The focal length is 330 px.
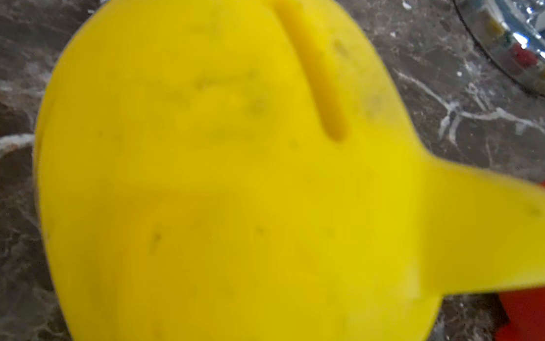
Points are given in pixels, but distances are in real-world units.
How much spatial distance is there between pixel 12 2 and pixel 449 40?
27.9 cm

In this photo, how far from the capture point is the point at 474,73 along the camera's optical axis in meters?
0.280

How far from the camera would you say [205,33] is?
0.062m

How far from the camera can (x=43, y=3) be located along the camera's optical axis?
0.475ft

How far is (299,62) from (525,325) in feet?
0.597

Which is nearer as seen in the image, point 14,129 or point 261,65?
point 261,65

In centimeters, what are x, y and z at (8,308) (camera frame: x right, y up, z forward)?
(-9.7, -4.8, 9.9)

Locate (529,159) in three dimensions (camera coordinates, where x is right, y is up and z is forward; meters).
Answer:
(0.165, 0.004, 0.274)

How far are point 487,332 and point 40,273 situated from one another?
228mm

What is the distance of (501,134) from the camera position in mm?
270

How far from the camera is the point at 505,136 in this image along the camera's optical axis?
27.1cm

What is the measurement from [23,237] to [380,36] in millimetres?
238

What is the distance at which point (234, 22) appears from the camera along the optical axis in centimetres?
6.4

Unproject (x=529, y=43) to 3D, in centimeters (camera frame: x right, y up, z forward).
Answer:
(16.7, 7.8, 28.6)

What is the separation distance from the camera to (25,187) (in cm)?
11.5

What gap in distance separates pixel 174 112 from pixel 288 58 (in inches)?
0.92

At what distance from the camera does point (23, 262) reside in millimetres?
106

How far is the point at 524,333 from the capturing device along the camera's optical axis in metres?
0.186

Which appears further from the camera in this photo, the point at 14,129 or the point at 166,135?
the point at 14,129

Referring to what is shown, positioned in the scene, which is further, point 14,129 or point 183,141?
point 14,129
